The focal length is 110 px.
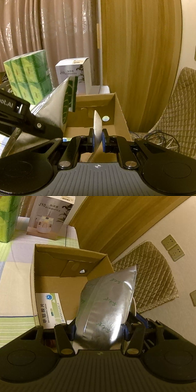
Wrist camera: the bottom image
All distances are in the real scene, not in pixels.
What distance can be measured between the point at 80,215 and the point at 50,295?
0.439 meters

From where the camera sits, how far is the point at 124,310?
11.4 cm

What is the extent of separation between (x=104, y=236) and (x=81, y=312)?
0.660 meters

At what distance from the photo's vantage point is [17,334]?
21.4 centimetres

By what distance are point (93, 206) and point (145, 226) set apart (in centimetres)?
40.8

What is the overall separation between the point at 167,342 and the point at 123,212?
0.660 m

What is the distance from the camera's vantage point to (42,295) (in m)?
0.269

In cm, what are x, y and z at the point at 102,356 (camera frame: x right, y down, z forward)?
(0.2, 3.4, 5.5)

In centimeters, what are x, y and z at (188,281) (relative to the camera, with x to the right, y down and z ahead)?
(51.5, -6.8, 49.2)

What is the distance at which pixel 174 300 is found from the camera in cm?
56.5

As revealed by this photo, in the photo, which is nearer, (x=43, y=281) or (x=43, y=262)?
(x=43, y=262)

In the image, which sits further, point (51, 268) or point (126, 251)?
point (126, 251)

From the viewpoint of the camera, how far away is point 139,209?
486 mm

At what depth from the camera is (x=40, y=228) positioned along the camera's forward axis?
0.329 metres

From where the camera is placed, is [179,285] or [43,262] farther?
[179,285]

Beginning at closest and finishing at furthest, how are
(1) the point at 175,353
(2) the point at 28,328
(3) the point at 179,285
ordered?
(1) the point at 175,353, (2) the point at 28,328, (3) the point at 179,285

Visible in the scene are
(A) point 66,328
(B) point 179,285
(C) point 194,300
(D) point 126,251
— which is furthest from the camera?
(D) point 126,251

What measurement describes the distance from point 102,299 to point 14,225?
407 millimetres

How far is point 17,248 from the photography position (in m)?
0.294

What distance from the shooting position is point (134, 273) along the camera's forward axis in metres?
0.124

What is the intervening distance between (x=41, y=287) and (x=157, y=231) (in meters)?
0.772

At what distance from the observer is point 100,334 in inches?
4.31

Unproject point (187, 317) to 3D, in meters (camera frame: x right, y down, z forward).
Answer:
(0.521, 0.142, 0.493)
